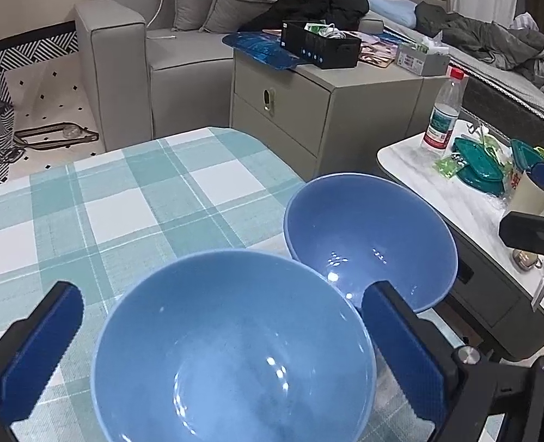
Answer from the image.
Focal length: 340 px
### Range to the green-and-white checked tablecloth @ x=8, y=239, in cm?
31.2 centimetres.

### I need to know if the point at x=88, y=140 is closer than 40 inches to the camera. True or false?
False.

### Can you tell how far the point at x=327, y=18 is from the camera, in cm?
128.3 centimetres.

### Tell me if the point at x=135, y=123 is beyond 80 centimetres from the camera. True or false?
True.

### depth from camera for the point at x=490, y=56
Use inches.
57.0 inches.

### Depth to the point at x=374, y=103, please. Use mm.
735 millimetres.

